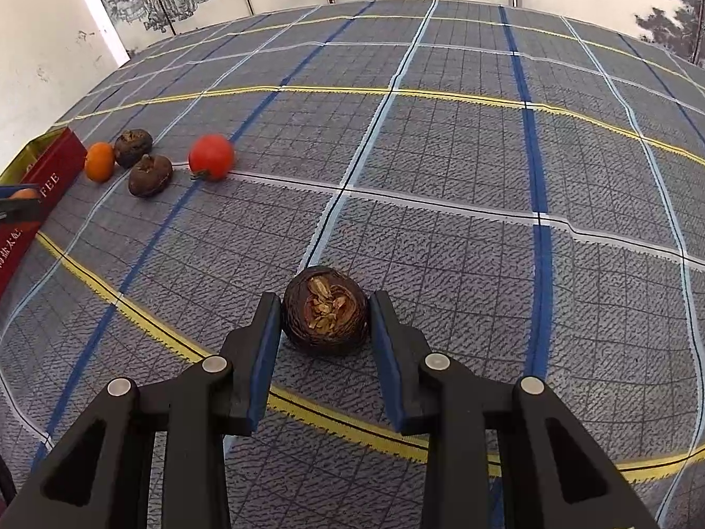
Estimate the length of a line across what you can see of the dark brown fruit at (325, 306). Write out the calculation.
True size ≈ 3.2 cm
Endpoints: (325, 266), (325, 355)
Size in the image = 355 − 266 = 89 px
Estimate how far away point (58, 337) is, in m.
0.149
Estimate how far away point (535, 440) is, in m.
0.044
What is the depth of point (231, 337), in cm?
8.9
